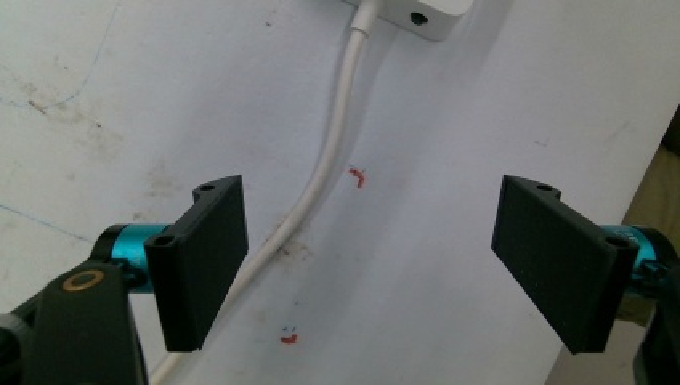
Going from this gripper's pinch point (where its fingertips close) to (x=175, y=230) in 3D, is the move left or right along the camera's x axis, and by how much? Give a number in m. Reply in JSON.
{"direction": "left", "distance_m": 0.045}

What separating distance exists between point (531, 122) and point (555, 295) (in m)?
0.133

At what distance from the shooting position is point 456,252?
0.625 feet

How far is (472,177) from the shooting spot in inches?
7.42

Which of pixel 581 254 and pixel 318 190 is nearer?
pixel 581 254

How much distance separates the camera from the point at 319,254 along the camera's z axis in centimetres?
18.9

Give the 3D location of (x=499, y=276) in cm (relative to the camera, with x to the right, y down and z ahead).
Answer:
(8.8, 4.7, 19.2)

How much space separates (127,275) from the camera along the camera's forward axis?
0.076m

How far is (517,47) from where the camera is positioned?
0.608ft

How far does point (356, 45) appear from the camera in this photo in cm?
17.0

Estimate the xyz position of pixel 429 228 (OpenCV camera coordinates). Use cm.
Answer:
(4.8, 2.0, 19.0)

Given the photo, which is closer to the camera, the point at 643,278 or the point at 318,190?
the point at 643,278

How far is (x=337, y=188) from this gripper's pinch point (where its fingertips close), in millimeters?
75

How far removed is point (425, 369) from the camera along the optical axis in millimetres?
194

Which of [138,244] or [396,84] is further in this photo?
[396,84]

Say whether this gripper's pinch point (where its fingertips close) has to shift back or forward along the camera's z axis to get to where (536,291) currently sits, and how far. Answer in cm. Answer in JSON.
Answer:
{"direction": "back", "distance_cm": 2.4}

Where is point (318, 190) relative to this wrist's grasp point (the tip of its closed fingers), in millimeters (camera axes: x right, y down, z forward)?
(-21, -9, 71)

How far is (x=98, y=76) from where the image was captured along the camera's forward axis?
182 mm

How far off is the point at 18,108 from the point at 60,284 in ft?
0.586

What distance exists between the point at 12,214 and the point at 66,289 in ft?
0.580

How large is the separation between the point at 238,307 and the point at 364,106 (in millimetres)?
128

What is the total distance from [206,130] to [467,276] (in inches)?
6.39

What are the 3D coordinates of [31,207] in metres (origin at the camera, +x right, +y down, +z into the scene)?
(-0.166, 0.008, 0.185)

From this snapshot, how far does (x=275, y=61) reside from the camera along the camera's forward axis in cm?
18.3
